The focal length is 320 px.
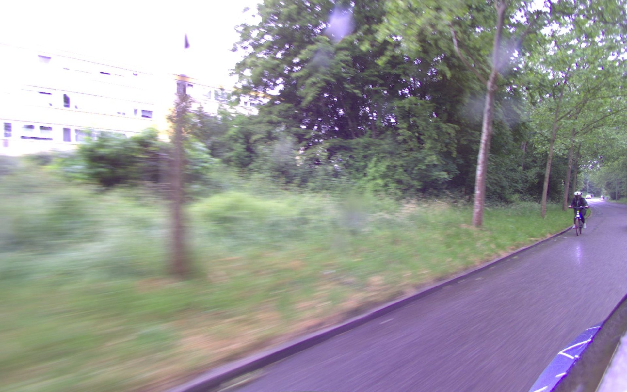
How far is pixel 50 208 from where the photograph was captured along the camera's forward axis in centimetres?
602

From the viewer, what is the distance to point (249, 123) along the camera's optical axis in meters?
18.1

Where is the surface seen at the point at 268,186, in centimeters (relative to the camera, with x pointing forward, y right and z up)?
(1239, -155, 23)

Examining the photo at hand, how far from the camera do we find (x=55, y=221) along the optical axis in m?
5.94

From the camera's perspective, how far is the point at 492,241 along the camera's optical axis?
8.75 m

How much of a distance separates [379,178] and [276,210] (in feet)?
26.6

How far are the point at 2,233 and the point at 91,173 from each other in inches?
224

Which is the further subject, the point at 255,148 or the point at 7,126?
the point at 7,126

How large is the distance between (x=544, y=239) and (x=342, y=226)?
747cm

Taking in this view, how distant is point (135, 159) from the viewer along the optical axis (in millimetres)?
9688

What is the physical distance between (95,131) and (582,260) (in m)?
13.5

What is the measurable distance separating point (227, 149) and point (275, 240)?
11.0 meters

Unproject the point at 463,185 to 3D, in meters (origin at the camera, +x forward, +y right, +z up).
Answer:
(20.21, 9.64, 0.42)

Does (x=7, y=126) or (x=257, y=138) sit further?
(x=7, y=126)

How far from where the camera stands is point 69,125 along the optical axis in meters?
26.2

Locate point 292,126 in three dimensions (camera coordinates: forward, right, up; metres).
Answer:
(18.10, -0.95, 3.53)

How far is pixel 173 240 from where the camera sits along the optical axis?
4.35 metres

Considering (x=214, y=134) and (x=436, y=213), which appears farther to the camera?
(x=214, y=134)

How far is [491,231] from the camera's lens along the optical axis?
1028cm

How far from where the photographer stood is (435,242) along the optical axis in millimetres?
8164

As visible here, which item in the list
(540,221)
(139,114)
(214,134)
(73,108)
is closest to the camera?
(540,221)

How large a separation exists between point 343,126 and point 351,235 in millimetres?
15769

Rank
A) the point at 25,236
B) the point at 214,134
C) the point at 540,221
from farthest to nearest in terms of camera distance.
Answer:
the point at 214,134
the point at 540,221
the point at 25,236
